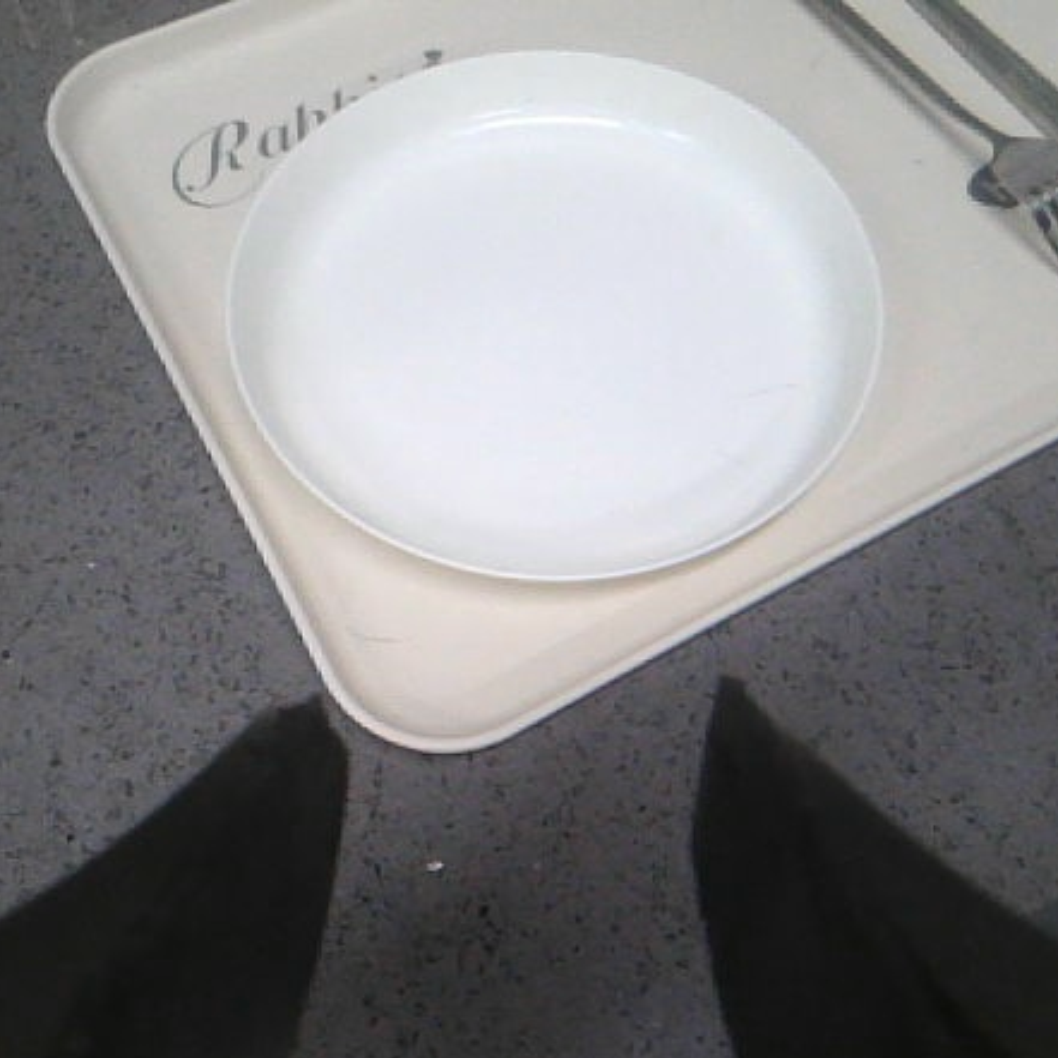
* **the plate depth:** 35.3 cm.
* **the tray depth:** 38.8 cm.
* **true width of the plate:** 18.4 cm.
